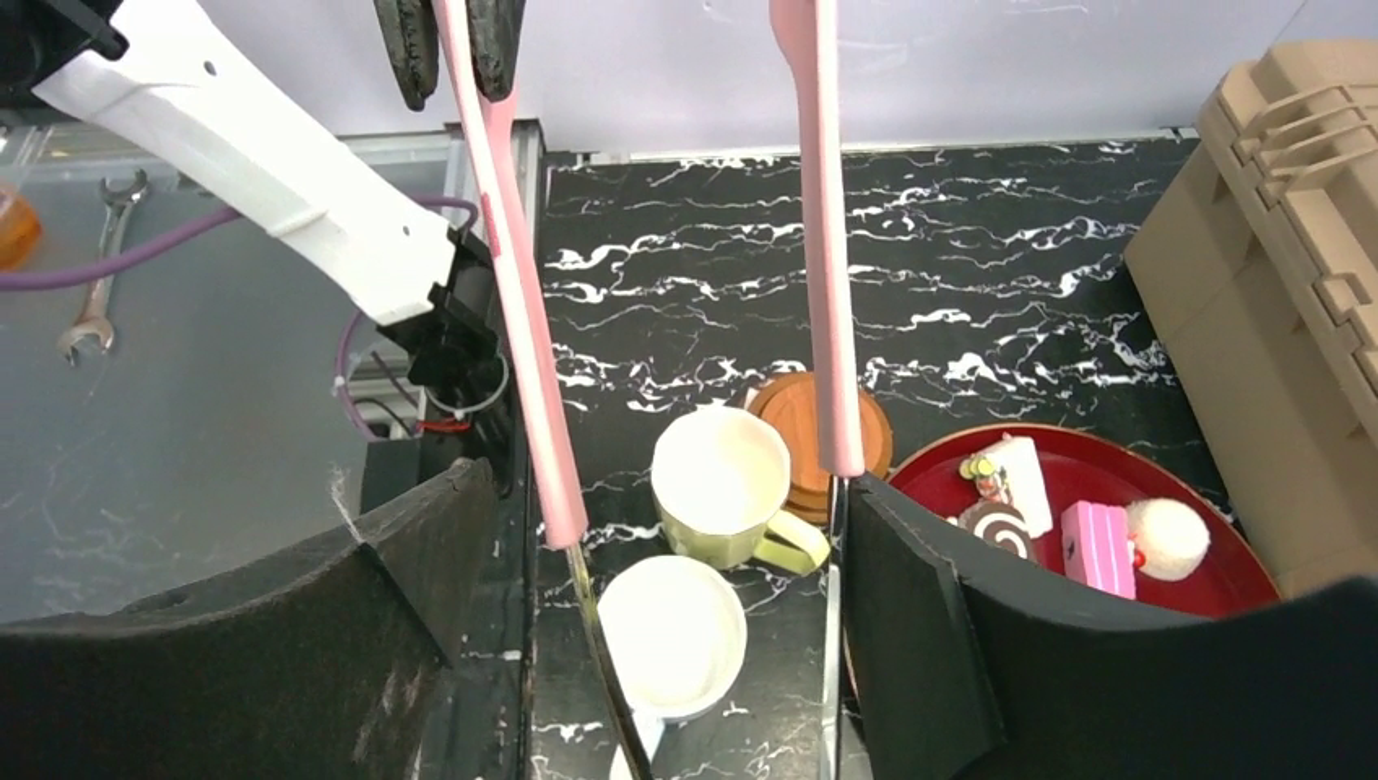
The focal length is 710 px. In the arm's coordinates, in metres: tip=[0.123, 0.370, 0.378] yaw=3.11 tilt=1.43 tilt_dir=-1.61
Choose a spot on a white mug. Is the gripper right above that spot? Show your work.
White mug: at (671, 613)
Spot straight below the gripper: (671, 697)
Error right in the image ~ 0.000 m
Error up in the image ~ 0.049 m
Image right, in the arm's axes = (cos(yaw), sin(yaw)) = (cos(3.11), sin(3.11)) = (-1.000, 0.032)
Image up, in the arm's axes = (-sin(yaw), cos(yaw)) = (-0.032, -1.000)
Move = error right * image right + error up * image up = 0.000 * (-1.000, 0.032) + 0.049 * (-0.032, -1.000) = (-0.002, -0.049) m
Target = tip + move = (0.123, 0.370) + (-0.002, -0.049) = (0.121, 0.321) m
Distance to move = sqrt((-0.002)**2 + (-0.049)**2) = 0.049 m
Lined up (within 0.02 m)? 0.049 >= 0.02, so no
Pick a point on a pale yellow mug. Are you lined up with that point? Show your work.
Pale yellow mug: at (720, 462)
Spot straight below the gripper: (671, 697)
Error right in the image ~ 0.030 m
Error up in the image ~ 0.125 m
Image right, in the arm's axes = (cos(yaw), sin(yaw)) = (cos(3.11), sin(3.11)) = (-1.000, 0.032)
Image up, in the arm's axes = (-sin(yaw), cos(yaw)) = (-0.032, -1.000)
Move = error right * image right + error up * image up = 0.030 * (-1.000, 0.032) + 0.125 * (-0.032, -1.000) = (-0.034, -0.124) m
Target = tip + move = (0.123, 0.370) + (-0.034, -0.124) = (0.089, 0.246) m
Distance to move = sqrt((-0.034)**2 + (-0.124)**2) = 0.129 m
Lined up (within 0.02 m)? 0.129 >= 0.02, so no
